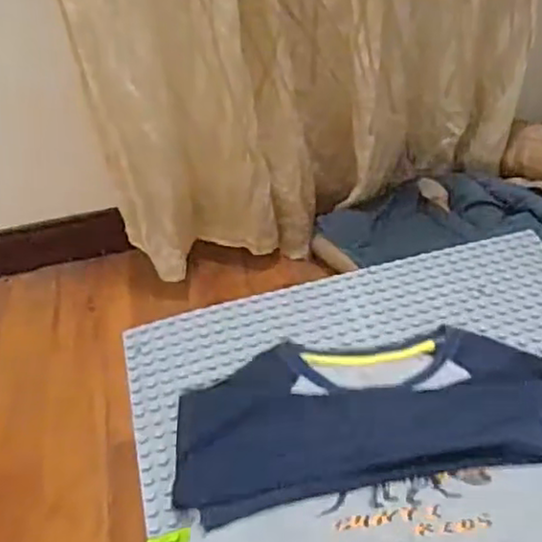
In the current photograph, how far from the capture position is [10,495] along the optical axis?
3.130 ft

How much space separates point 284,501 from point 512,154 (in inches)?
34.32

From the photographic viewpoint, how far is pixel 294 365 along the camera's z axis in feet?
2.250

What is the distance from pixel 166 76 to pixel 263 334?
464 mm

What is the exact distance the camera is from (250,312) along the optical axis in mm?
758

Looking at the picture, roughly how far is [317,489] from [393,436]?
9.3 cm

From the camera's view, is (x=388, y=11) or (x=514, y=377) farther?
(x=388, y=11)

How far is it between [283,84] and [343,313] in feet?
1.434

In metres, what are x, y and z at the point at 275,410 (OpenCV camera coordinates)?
(0.006, 0.137, 0.649)

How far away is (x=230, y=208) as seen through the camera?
113.7 centimetres

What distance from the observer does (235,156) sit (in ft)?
3.555

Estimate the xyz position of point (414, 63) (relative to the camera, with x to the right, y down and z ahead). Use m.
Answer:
(0.236, -0.336, 1.093)

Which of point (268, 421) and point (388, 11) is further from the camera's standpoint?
point (388, 11)

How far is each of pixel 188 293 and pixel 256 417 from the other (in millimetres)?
586

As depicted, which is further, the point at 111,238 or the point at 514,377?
the point at 111,238

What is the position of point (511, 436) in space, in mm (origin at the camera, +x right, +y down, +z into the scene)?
(224, 154, 594)

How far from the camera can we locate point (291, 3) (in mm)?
985

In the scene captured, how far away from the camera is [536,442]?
1.910ft

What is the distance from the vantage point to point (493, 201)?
3.715 ft

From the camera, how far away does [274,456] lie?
0.614m

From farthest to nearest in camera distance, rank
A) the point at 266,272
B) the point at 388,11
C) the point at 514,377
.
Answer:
the point at 266,272, the point at 388,11, the point at 514,377

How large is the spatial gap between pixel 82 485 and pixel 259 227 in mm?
493

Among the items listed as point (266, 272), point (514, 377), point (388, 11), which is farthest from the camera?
point (266, 272)
